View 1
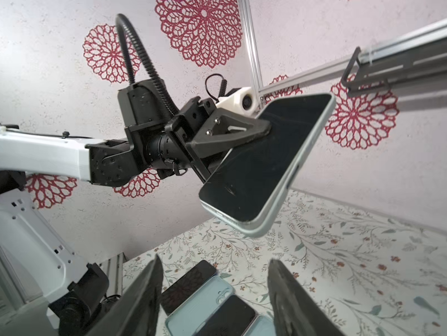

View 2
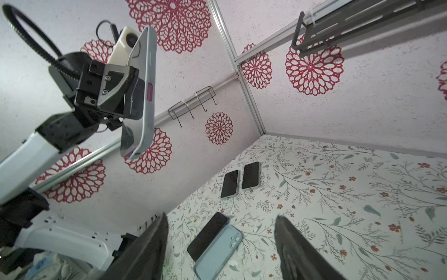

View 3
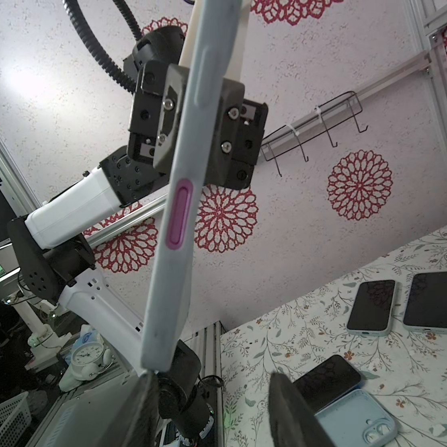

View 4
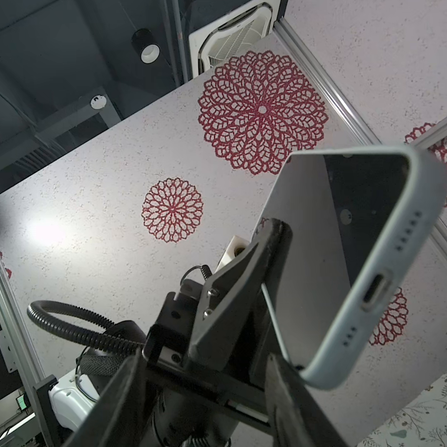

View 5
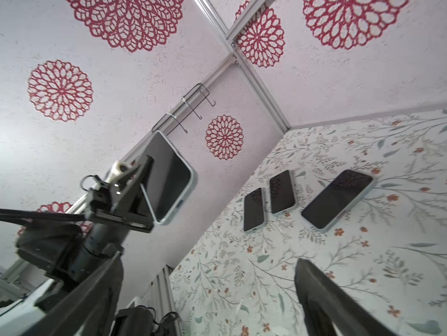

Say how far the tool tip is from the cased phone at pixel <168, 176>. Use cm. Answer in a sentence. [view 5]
Distance is 15.9 centimeters.
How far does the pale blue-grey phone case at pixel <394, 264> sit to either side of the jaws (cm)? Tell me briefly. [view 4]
Best guess: 4.9 centimeters right.
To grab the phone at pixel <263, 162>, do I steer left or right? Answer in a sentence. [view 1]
That's right.
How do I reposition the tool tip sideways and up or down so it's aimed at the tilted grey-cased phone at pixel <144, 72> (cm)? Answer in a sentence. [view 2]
Move 8.4 centimeters left and 6.8 centimeters up.
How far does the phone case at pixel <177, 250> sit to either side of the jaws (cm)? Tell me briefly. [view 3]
1.0 centimeters left, approximately.
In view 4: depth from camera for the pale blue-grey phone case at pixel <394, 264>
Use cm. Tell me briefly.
Somewhere near 7.2 centimeters.
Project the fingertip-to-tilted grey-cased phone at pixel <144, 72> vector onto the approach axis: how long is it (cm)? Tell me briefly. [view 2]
About 12.6 centimeters.
